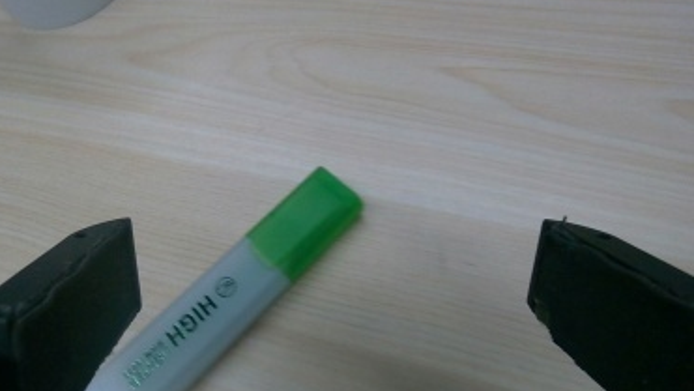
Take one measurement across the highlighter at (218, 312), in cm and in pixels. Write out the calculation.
True size ≈ 2.3 cm
Edges: (191, 285), (239, 333)
Size in the image = √((239 − 191)² + (333 − 285)²) = 68 px
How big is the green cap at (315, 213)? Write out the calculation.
True size ≈ 4.0 cm
Edges: (266, 262), (343, 186)
Size in the image = √((343 − 266)² + (262 − 186)²) = 108 px
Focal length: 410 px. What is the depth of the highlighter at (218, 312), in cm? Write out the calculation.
Distance from the camera = focal length × true size ÷ size in the image = 410 × 2.3 ÷ 68 = 13.9 cm
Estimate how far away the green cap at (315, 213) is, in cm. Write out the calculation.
Distance from the camera = focal length × true size ÷ size in the image = 410 × 4.0 ÷ 108 = 15.2 cm
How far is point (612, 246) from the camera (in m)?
0.07
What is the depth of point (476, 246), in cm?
14.8
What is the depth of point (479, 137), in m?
0.17
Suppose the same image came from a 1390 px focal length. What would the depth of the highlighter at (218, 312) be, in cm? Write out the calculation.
Distance from the camera = focal length × true size ÷ size in the image = 1390 × 2.3 ÷ 68 = 47.0 cm
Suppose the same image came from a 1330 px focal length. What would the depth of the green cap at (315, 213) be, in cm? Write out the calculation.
Distance from the camera = focal length × true size ÷ size in the image = 1330 × 4.0 ÷ 108 = 49.3 cm
